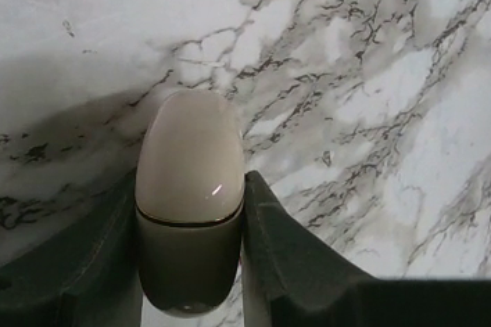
The length of the earbud at (190,172) is what? Give it in meters. Tip to tip, the earbud at (190,172) measures about 0.05 m.
What is the depth value of the earbud at (190,172)? Give it in meters. The picture puts the earbud at (190,172) at a depth of 0.12 m.
Judging by the image, how wide do you think the earbud at (190,172) is? Give it in meters. The width across the earbud at (190,172) works out to 0.02 m.
